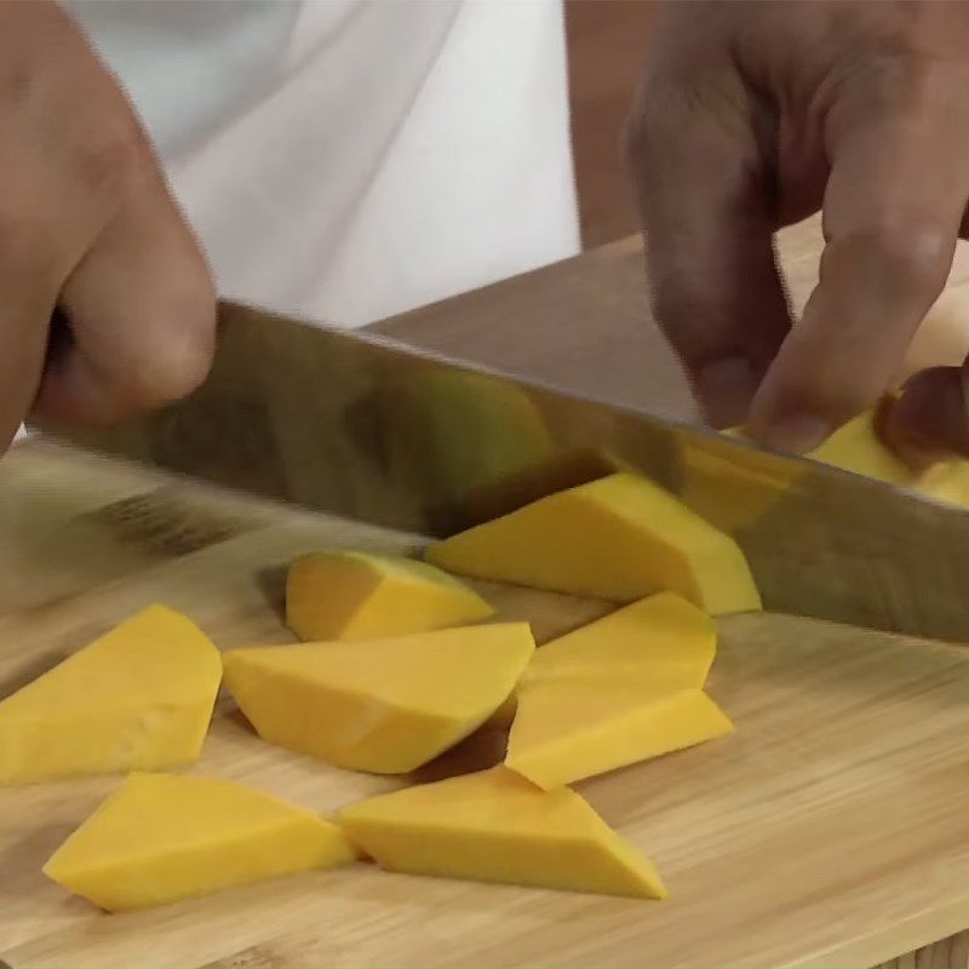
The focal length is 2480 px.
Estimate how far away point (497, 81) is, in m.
0.633
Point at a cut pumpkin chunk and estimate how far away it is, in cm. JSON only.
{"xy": [607, 548], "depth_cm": 47.0}
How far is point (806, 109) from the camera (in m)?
0.488
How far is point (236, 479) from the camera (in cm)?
51.6
